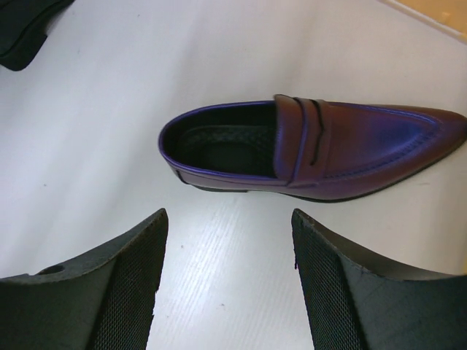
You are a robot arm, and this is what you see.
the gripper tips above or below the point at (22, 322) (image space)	above
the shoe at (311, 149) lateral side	right
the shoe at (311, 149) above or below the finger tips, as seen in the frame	above
